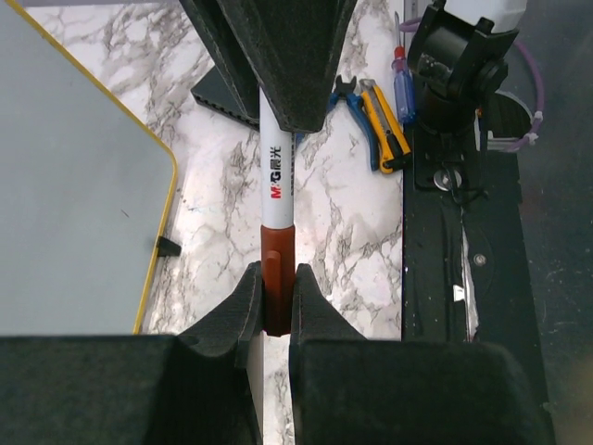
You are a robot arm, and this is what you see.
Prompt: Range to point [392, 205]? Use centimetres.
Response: 41.2

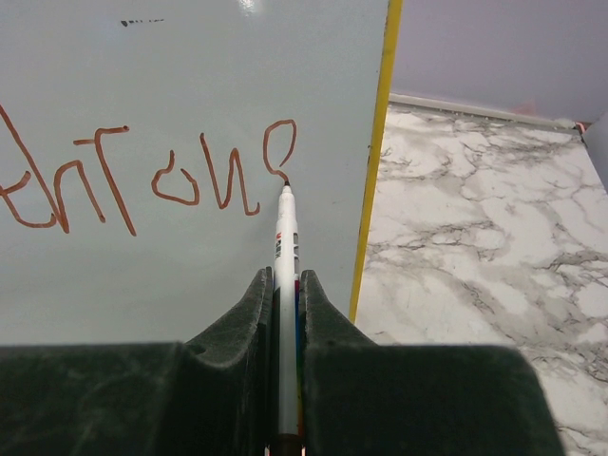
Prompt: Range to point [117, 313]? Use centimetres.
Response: 21.6

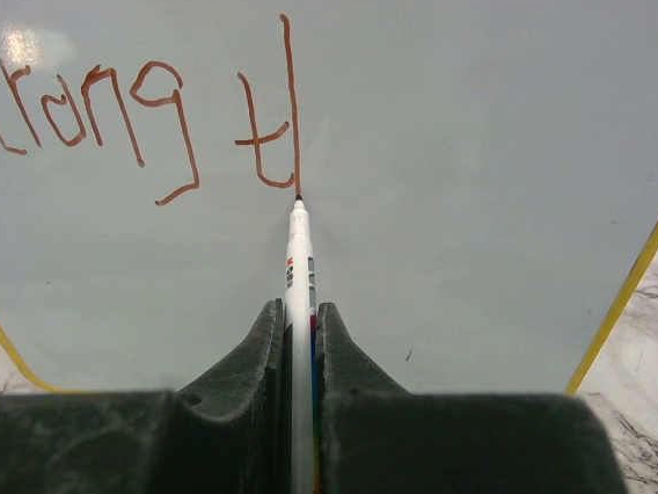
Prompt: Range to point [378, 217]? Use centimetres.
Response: 20.7

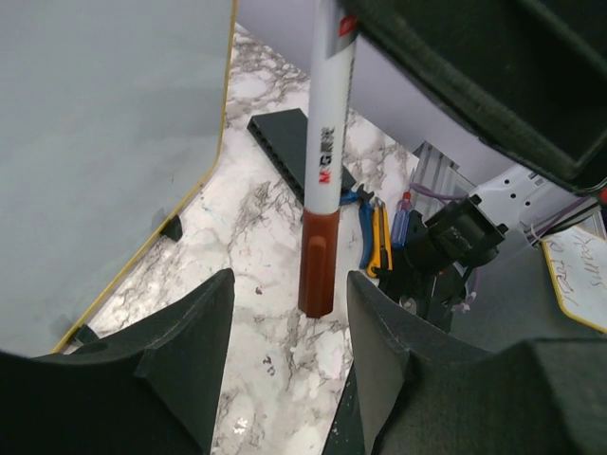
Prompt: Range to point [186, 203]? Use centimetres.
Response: 45.1

